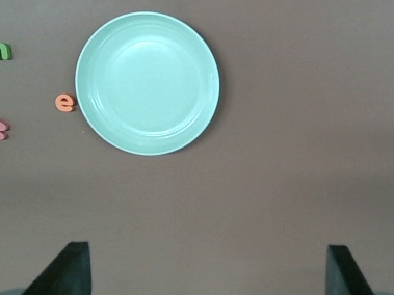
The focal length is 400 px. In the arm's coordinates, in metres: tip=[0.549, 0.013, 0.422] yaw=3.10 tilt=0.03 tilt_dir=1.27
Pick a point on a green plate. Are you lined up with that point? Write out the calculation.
Green plate: pixel (147, 83)
Spot straight below the gripper: (230, 107)
Offset right in the image: about -0.119 m
Offset up in the image: about 0.037 m
Image right, in the arm's axes = (cos(yaw), sin(yaw)) = (cos(3.10), sin(3.10)) = (-0.999, 0.042)
Image up, in the arm's axes = (-sin(yaw), cos(yaw)) = (-0.042, -0.999)
Move = offset right * image right + offset up * image up = -0.119 * (-0.999, 0.042) + 0.037 * (-0.042, -0.999) = (0.117, -0.042) m
New position = tip + move = (0.549, 0.013) + (0.117, -0.042) = (0.666, -0.029) m
Length of the move = sqrt(0.117^2 + (-0.042)^2) = 0.124 m
Lined up (within 0.02 m)? 0.124 >= 0.02, so no
